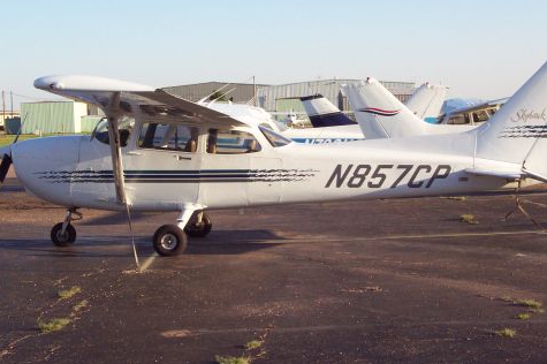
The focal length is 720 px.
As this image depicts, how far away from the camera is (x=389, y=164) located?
33.9 ft

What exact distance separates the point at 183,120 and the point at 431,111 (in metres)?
19.2

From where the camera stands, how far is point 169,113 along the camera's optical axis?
33.5 feet

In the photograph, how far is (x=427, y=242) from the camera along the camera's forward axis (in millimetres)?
11188

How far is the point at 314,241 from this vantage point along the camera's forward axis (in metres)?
11.5

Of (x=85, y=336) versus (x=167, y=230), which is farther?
(x=167, y=230)

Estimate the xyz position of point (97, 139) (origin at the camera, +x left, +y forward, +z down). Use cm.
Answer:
(261, 1072, -62)

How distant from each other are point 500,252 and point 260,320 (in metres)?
4.68

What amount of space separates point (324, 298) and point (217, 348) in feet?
6.30

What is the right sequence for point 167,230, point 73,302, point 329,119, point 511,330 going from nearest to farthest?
point 511,330 < point 73,302 < point 167,230 < point 329,119

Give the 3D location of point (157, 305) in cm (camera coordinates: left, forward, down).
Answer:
(120, 750, 128)

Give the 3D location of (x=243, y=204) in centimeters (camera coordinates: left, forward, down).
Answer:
(44, 1060, 33)

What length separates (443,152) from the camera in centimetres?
1041

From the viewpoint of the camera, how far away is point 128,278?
350 inches

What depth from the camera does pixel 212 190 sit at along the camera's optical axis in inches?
413

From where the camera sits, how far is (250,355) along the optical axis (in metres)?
5.78

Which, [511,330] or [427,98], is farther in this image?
[427,98]

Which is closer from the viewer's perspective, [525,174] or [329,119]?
[525,174]

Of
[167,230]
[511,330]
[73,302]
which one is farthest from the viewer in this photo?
[167,230]

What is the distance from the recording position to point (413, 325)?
21.5 ft

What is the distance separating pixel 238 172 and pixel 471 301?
4.19 m

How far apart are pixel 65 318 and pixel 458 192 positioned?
5871 millimetres

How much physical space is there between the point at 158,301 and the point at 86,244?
4107mm
